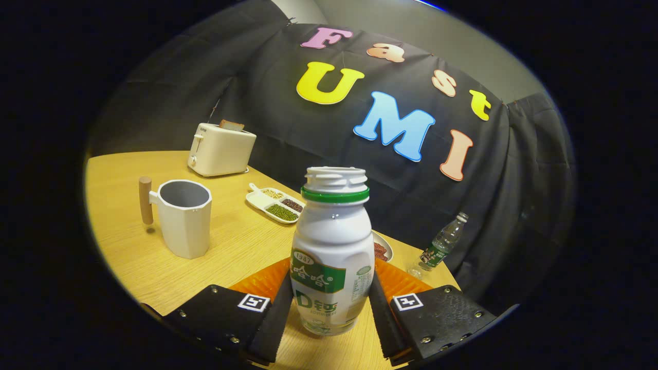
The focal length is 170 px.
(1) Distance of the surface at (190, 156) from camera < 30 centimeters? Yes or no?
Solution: No
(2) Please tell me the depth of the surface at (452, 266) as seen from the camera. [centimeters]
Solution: 71.4 centimeters
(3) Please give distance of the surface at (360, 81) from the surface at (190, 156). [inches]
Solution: 33.9 inches
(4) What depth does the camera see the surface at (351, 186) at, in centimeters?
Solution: 8.5 centimeters
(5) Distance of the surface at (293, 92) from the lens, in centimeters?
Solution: 74.7 centimeters
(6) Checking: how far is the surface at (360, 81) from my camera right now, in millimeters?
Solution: 697 millimeters
